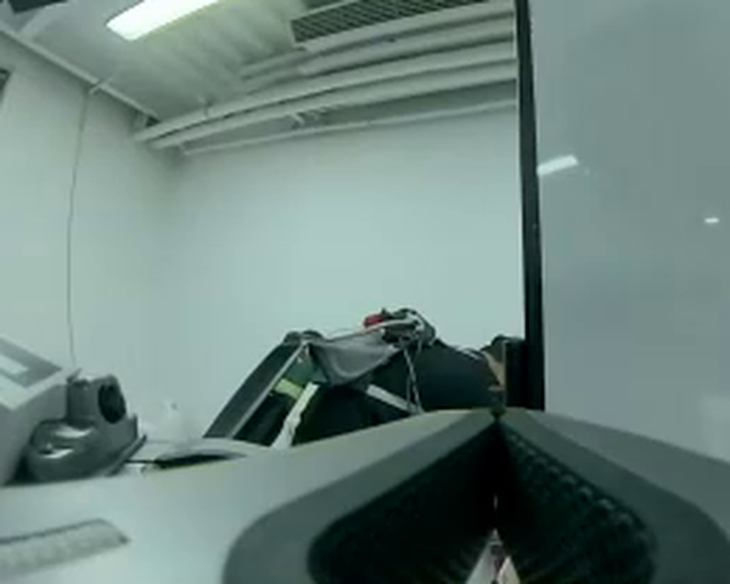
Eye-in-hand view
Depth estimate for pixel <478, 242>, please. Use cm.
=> 233.7 cm
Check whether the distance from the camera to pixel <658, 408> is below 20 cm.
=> no
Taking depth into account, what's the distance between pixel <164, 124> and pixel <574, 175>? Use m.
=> 3.385 m
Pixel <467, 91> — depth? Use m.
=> 2.288 m
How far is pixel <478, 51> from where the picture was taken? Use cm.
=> 180.3 cm
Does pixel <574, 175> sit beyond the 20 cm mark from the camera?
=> yes
